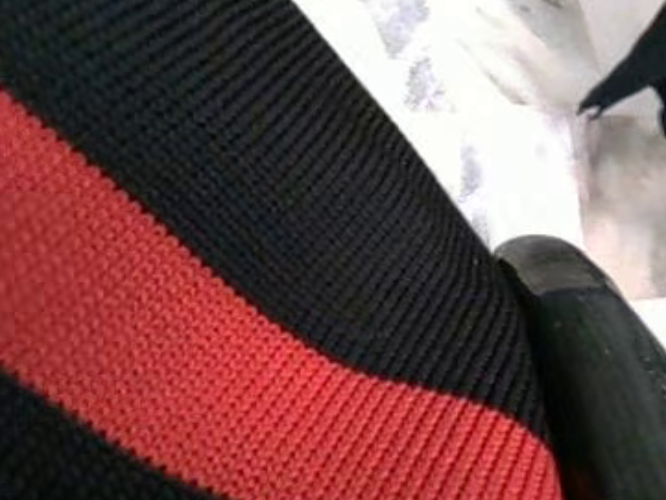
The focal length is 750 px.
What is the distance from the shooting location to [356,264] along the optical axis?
6.7cm

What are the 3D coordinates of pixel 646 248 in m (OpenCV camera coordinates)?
(0.466, -0.003, 1.076)

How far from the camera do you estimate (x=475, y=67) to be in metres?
1.050

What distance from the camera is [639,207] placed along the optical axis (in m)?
1.096

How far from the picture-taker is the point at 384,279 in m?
0.067

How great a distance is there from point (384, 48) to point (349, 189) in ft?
3.156

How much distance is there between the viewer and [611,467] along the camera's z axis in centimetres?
5.7

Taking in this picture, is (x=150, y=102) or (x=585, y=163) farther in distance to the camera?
(x=585, y=163)

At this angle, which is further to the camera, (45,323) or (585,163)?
(585,163)

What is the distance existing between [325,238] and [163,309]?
0.016 m

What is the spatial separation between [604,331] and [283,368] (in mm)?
31

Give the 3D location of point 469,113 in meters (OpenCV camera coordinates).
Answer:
(0.189, -0.187, 1.016)

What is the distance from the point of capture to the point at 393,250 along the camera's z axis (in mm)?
69

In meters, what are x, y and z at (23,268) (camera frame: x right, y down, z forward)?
(-0.025, 0.002, 0.062)

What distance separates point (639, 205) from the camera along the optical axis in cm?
109.8

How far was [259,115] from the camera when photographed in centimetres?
6.8

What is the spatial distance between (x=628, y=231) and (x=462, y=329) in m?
1.092

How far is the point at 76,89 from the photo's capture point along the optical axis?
0.203 feet

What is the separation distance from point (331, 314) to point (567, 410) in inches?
0.86

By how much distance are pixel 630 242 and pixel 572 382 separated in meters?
1.083
